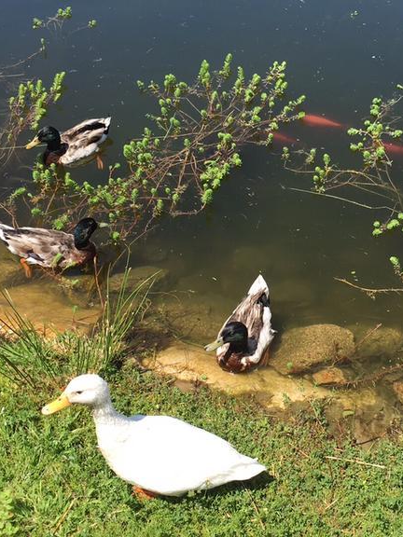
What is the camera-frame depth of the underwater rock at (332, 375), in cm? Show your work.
Edges: (311, 376), (349, 376)
Actual size parallel to the image plane ≈ 38.6 cm
Size in pixels = 349 - 311 = 38 px
Focal length ≈ 530 px
Depth = focal length · actual size / size in pixels = 530 · 38.6 / 38 = 538.4 cm
